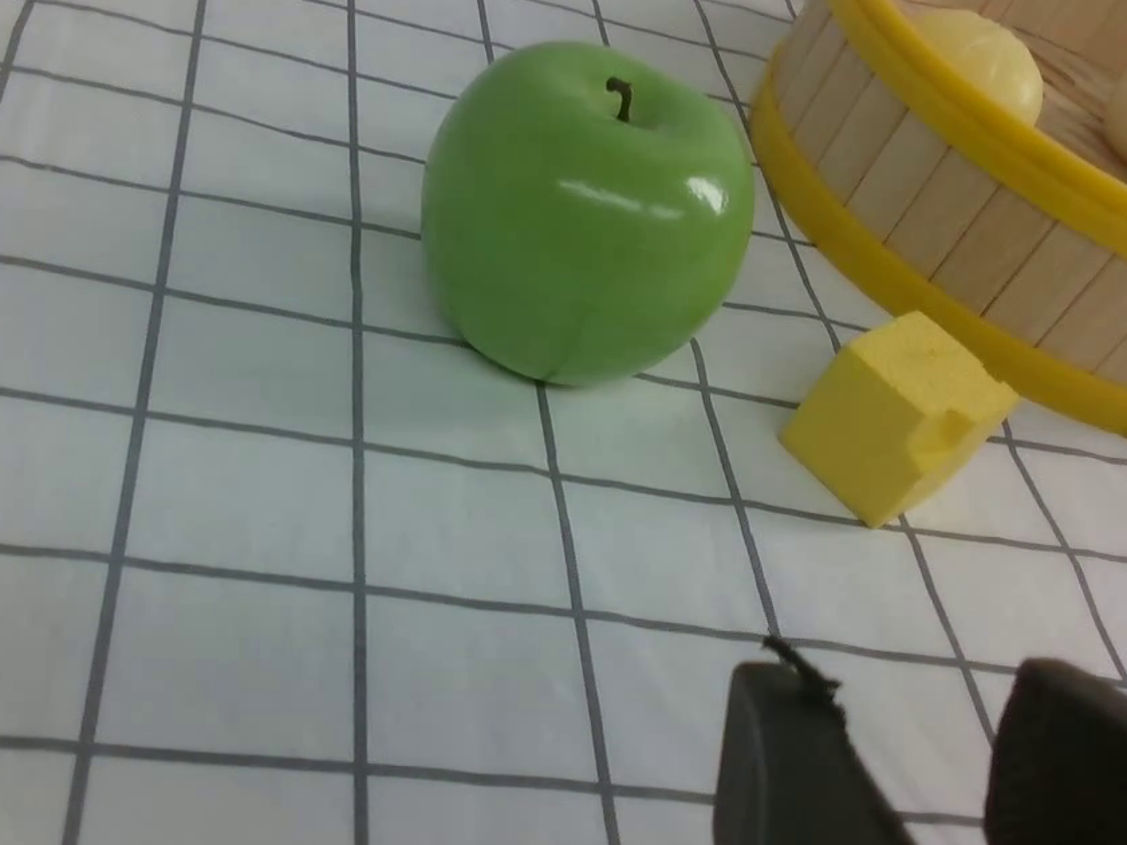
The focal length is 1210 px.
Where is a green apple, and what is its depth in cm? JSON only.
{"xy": [586, 214], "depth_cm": 26.4}
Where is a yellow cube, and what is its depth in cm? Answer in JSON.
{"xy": [894, 415], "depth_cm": 28.9}
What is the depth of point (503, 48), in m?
0.42
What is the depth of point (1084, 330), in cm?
34.6
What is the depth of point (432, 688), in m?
0.23
